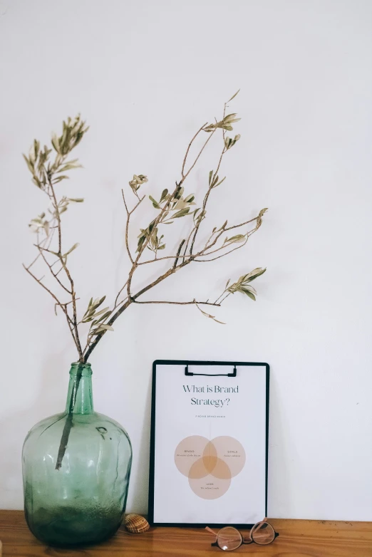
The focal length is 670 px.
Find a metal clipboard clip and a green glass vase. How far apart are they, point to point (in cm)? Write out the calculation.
Metal clipboard clip: at (211, 374), depth ≈ 132.5 cm
Green glass vase: at (76, 470), depth ≈ 119.1 cm
Gap in the image plane ≈ 28.7 cm
Depth gap = 132.5 − 119.1 = 13.4 cm
Total distance = √(gap in the image plane² + depth gap²) = √(28.7² + 13.4²) = 31.7 cm
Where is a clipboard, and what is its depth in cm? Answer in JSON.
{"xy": [208, 444], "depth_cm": 130.6}
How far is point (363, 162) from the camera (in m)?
1.349
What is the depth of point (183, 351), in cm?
133.4
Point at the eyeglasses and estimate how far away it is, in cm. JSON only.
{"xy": [237, 540], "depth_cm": 122.0}
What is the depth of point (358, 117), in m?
1.353
